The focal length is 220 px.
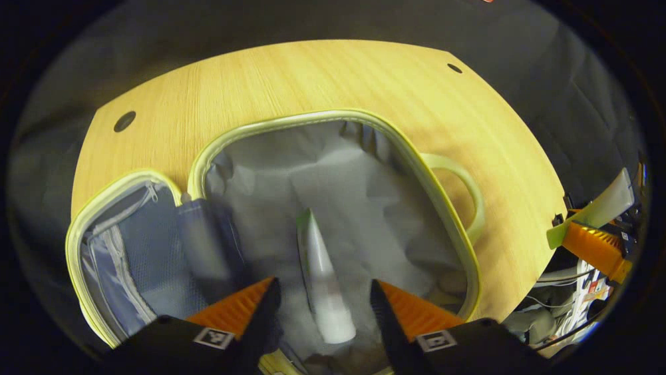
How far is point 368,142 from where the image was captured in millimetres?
255

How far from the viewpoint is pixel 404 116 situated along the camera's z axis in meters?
0.29

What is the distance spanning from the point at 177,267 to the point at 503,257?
0.44m

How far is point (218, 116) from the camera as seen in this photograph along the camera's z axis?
0.28 metres

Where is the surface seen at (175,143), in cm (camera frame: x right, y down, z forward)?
(-24.2, -8.0, 25.6)

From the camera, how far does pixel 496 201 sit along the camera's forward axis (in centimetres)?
26.6

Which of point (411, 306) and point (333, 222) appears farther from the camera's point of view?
point (333, 222)

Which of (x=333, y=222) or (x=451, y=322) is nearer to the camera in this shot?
(x=451, y=322)

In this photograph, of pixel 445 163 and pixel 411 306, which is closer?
pixel 411 306

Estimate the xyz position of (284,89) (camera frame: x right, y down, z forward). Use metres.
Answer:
(-0.075, -0.175, 0.297)

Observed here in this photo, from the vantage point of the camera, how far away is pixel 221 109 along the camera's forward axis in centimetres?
27.9

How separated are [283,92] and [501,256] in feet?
1.46

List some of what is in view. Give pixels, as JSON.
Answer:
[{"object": "pale green suitcase", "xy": [434, 192]}, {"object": "mesh zip pocket", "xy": [128, 264]}]

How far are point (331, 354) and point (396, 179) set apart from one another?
0.789 ft

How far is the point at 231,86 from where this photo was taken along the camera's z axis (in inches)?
11.67

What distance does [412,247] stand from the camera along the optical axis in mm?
217

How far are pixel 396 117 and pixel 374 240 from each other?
0.20m

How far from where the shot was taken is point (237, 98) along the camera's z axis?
0.29 m
